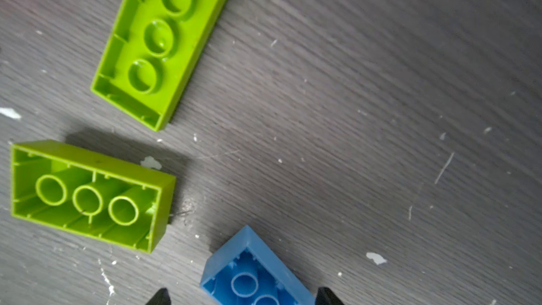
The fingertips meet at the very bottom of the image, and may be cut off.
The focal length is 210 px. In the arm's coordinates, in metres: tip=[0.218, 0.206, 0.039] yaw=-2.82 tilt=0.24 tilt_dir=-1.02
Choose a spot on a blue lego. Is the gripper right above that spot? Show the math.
Blue lego: pixel (252, 285)
Where the gripper would land: (243, 285)
Offset right in the picture ~ 0.005 m
Offset up in the picture ~ -0.002 m
Picture right, in the arm's axes = (cos(yaw), sin(yaw)) = (cos(-2.82), sin(-2.82)) = (-0.949, -0.316)
Picture up, in the arm's axes = (-sin(yaw), cos(yaw)) = (0.316, -0.949)
Move = offset right * picture right + offset up * picture up = 0.005 * (-0.949, -0.316) + (-0.002) * (0.316, -0.949) = (-0.005, 0.000) m
Target = tip + move = (0.218, 0.206) + (-0.005, 0.000) = (0.213, 0.206) m
Distance to move = sqrt((-0.005)**2 + 0.000**2) = 0.005 m
Lined up (within 0.02 m)? 0.005 < 0.02, so yes
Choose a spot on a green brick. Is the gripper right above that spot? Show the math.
Green brick: pixel (81, 192)
Where the gripper would land: (243, 285)
Offset right in the picture ~ -0.072 m
Offset up in the picture ~ 0.043 m
Picture right, in the arm's axes = (cos(yaw), sin(yaw)) = (cos(-2.82), sin(-2.82)) = (-0.949, -0.316)
Picture up, in the arm's axes = (-sin(yaw), cos(yaw)) = (0.316, -0.949)
Move = offset right * picture right + offset up * picture up = -0.072 * (-0.949, -0.316) + 0.043 * (0.316, -0.949) = (0.082, -0.018) m
Target = tip + move = (0.218, 0.206) + (0.082, -0.018) = (0.300, 0.188) m
Distance to move = sqrt(0.082**2 + (-0.018)**2) = 0.084 m
Lined up (within 0.02 m)? 0.084 >= 0.02, so no
